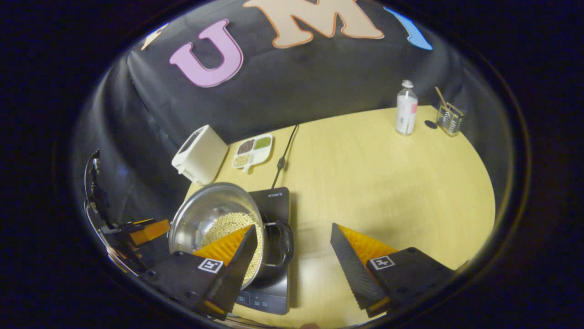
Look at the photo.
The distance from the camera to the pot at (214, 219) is 10.3 inches.
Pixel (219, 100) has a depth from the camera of 15.8 inches.
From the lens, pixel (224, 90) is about 14.6 inches away.
